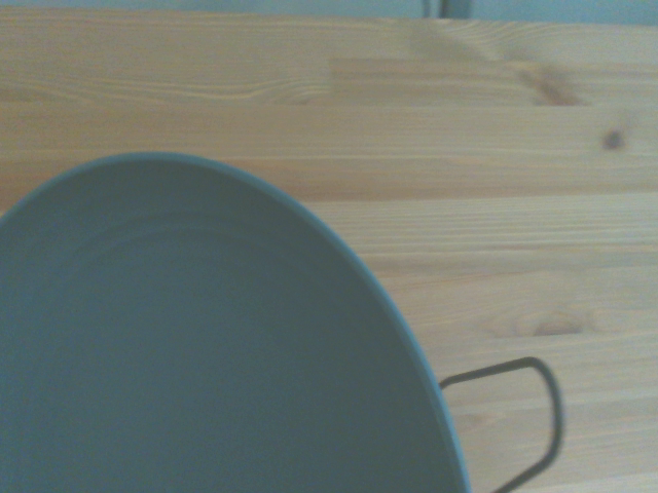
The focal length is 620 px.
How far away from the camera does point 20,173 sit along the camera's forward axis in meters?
0.398

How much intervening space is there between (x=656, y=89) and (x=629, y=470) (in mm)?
310

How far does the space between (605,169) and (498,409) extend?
0.691 feet

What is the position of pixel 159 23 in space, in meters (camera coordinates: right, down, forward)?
(-0.123, -0.172, 0.466)

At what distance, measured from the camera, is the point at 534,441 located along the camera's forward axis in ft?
1.234

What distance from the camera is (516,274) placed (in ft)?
1.385

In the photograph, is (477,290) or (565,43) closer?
(477,290)

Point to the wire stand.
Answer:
[557,416]

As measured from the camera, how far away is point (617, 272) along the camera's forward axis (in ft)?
1.429

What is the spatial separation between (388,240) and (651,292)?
0.186 m

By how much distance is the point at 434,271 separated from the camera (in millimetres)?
414

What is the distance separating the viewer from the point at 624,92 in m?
0.505

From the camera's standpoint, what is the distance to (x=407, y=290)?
0.405 metres

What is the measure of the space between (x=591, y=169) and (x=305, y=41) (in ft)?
0.777

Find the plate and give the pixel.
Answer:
(195,348)

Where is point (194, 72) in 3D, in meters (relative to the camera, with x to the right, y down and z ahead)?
(-0.095, -0.132, 0.452)

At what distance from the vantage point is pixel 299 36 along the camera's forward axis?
0.479m
